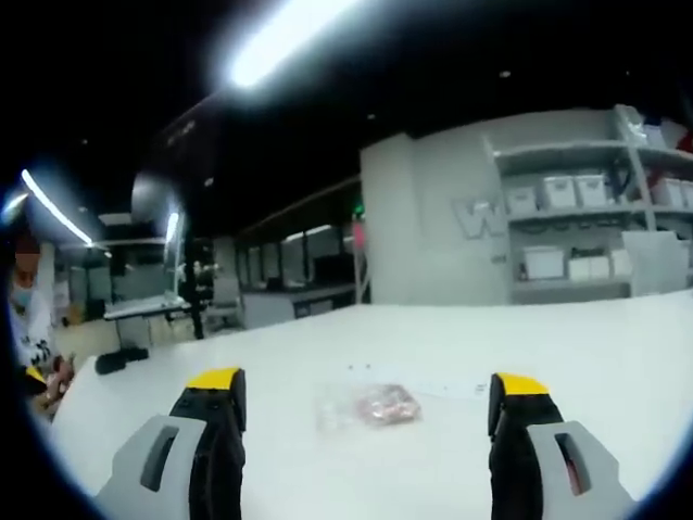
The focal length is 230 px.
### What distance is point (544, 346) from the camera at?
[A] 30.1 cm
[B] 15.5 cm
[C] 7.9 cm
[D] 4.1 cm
[A] 30.1 cm

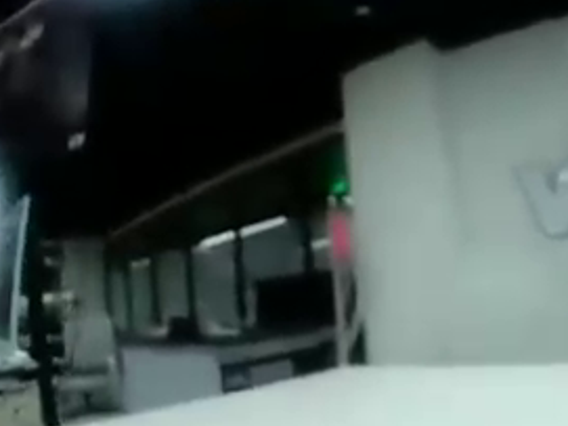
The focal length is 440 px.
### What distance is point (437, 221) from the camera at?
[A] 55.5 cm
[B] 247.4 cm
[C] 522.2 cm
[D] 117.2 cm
[B] 247.4 cm

